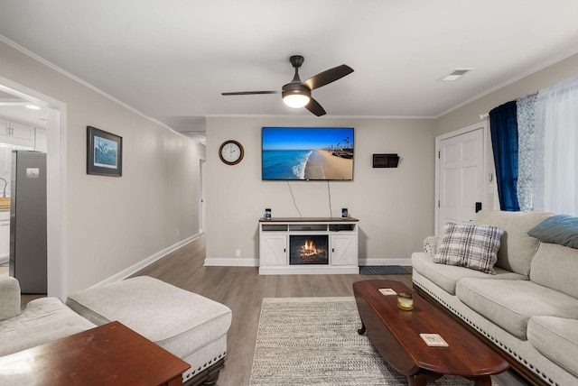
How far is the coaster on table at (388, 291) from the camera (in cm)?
217.0
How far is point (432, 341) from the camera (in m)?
1.458
